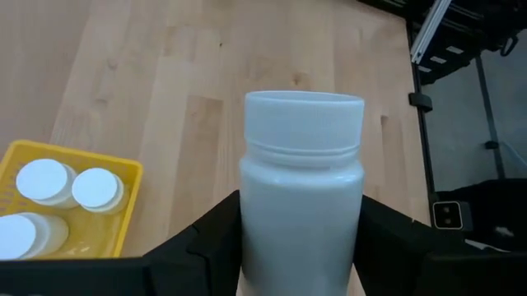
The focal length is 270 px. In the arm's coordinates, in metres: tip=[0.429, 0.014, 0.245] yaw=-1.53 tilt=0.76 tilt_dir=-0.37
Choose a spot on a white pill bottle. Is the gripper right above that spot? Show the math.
White pill bottle: pixel (302, 193)
Spot straight below the gripper: (290, 197)
Offset right in the image ≈ -0.013 m (measured parallel to the ground, though from here the point appears right of the landing spot)
Offset up in the image ≈ -0.005 m
Image right, in the arm's axes = (cos(yaw), sin(yaw)) = (cos(-1.53), sin(-1.53)) = (0.041, -0.999)
Image up, in the arm's axes = (-sin(yaw), cos(yaw)) = (0.999, 0.041)
Move = offset right · image right + offset up · image up = -0.013 · (0.041, -0.999) + (-0.005) · (0.999, 0.041) = (-0.006, 0.013) m
New position = tip + move = (0.429, 0.014) + (-0.006, 0.013) = (0.423, 0.027) m
Distance to move = √((-0.006)² + 0.013²) = 0.014 m
Lined up (within 0.02 m)? 0.014 < 0.02, so yes
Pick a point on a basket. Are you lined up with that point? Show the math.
Basket: pixel (67, 206)
Spot straight below the gripper: (290, 197)
Offset right in the image ≈ -0.144 m
Offset up in the image ≈ 0.017 m (measured parallel to the ground, though from here the point appears below the landing spot)
Image right, in the arm's axes = (cos(yaw), sin(yaw)) = (cos(-1.53), sin(-1.53)) = (0.041, -0.999)
Image up, in the arm's axes = (-sin(yaw), cos(yaw)) = (0.999, 0.041)
Move = offset right · image right + offset up · image up = -0.144 · (0.041, -0.999) + 0.017 · (0.999, 0.041) = (0.011, 0.145) m
New position = tip + move = (0.429, 0.014) + (0.011, 0.145) = (0.440, 0.159) m
Distance to move = √(0.011² + 0.145²) = 0.145 m
Lined up (within 0.02 m)? 0.145 ≥ 0.02, so no
